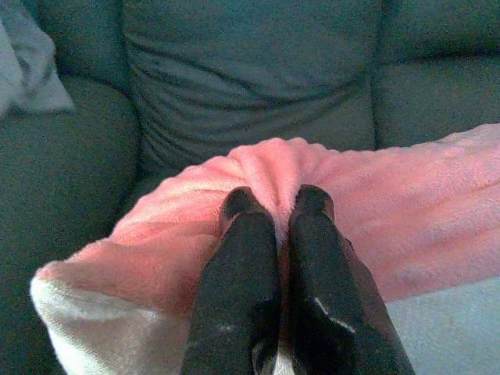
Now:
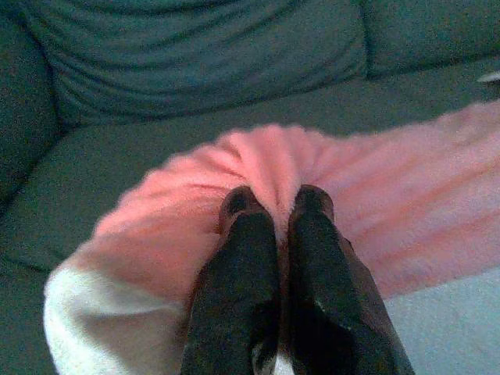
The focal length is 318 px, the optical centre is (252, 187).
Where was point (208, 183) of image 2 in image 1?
moved
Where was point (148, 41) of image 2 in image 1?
[216, 123]
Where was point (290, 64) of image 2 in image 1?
hidden
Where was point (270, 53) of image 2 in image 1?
hidden
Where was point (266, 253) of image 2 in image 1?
on the gripper
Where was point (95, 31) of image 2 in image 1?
[181, 112]
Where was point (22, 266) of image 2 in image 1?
hidden
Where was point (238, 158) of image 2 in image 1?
moved
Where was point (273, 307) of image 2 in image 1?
on the gripper
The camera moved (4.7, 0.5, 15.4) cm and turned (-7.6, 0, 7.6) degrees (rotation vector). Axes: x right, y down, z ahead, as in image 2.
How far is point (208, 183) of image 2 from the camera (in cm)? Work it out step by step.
In image 1: it moved, so can't triangulate
Estimated depth ≈ 11.3 cm
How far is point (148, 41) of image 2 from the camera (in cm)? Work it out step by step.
In image 1: (216, 123)
Lens distortion: small
Corrected for the turn = (216, 123) rotated by (7.6, 0, -7.6) degrees = (203, 83)
Disparity in x = 203 - 148 = 55 px
Pixels from centre = 203 - 252 = -49 px
Depth = (focal length * move right - pixels from centre * move ahead) / disparity = (318 * 4.7 - (-49) * 15.4) / 55 = (1494.6 - (-754.6)) / 55 = 2249.2 / 55 = 40.9 cm
